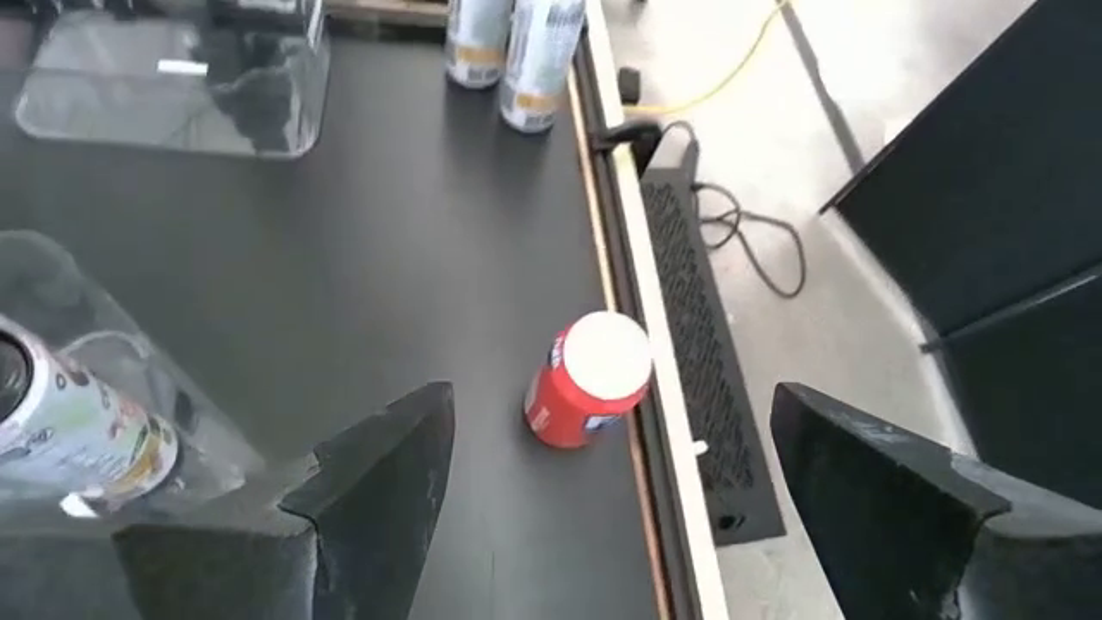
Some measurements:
If the robot finishes with the red can seen at <591, 379> and moves on to the silver can seen at <86, 446>, is its sideways motion in the image to the right or left?
=> Left.
To tow the silver can seen at <86, 446> further from the centre of the photo, which side of it should the rope be tied to, left or right?
=> Left.
